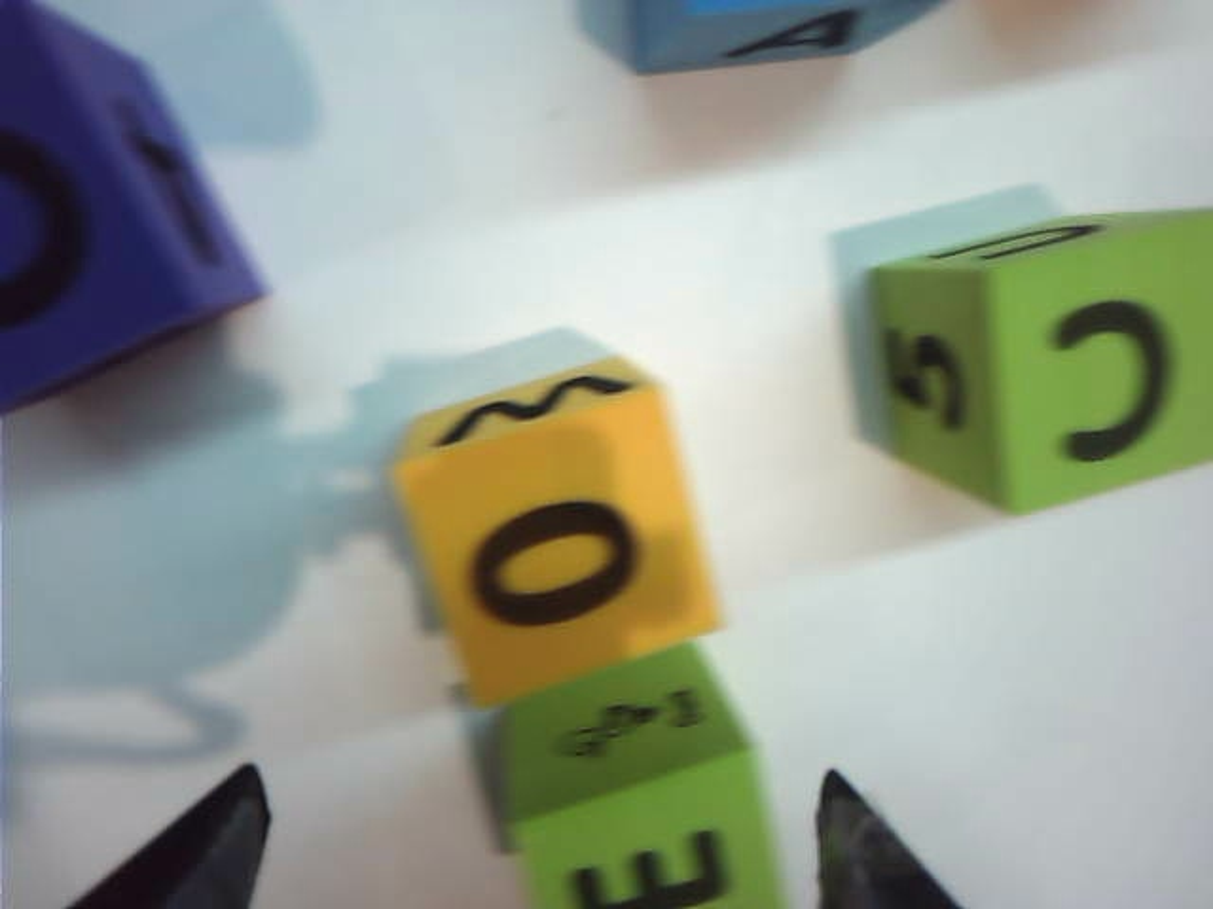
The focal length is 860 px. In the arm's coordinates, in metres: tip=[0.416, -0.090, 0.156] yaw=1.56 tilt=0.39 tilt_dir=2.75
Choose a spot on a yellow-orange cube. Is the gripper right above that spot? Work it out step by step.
Yellow-orange cube: pixel (558, 542)
Where the gripper would land: (520, 610)
Gap right in the picture ≈ 0.006 m
Gap up in the picture ≈ 0.013 m
Picture right, in the arm's axes = (cos(yaw), sin(yaw)) = (cos(1.56), sin(1.56)) = (0.011, 1.000)
Picture up, in the arm's axes = (-sin(yaw), cos(yaw)) = (-1.000, 0.011)
Move = gap right × picture right + gap up × picture up = 0.006 × (0.011, 1.000) + 0.013 × (-1.000, 0.011) = (-0.013, 0.006) m
Goal = tip + move = (0.416, -0.090) + (-0.013, 0.006) = (0.403, -0.084) m
Distance to move = √((-0.013)² + 0.006²) = 0.014 m
Lined up (within 0.02 m)? 0.014 < 0.02, so yes
